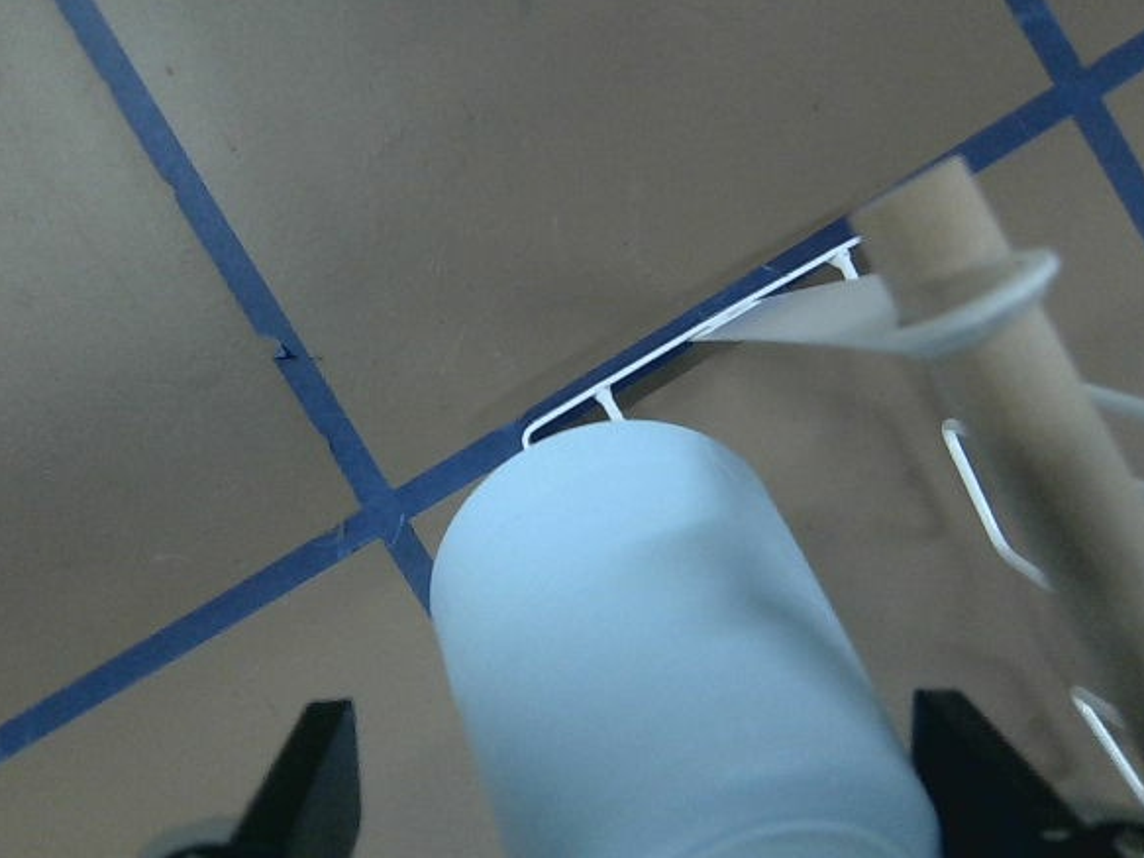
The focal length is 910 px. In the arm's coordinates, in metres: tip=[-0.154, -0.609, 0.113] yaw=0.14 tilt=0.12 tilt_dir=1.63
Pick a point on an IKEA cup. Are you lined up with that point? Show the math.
IKEA cup: pixel (674, 682)
Where the gripper would land: (629, 718)
Error right in the image ≈ 0.004 m
Error up in the image ≈ 0.017 m
Image right, in the arm's axes = (cos(yaw), sin(yaw)) = (cos(0.14), sin(0.14)) = (0.990, 0.140)
Image up, in the arm's axes = (-sin(yaw), cos(yaw)) = (-0.140, 0.990)
Move = error right * image right + error up * image up = 0.004 * (0.990, 0.140) + 0.017 * (-0.140, 0.990) = (0.002, 0.017) m
Goal = tip + move = (-0.154, -0.609) + (0.002, 0.017) = (-0.152, -0.592) m
Length of the move = sqrt(0.002^2 + 0.017^2) = 0.017 m
Lined up (within 0.02 m)? 0.017 < 0.02, so yes
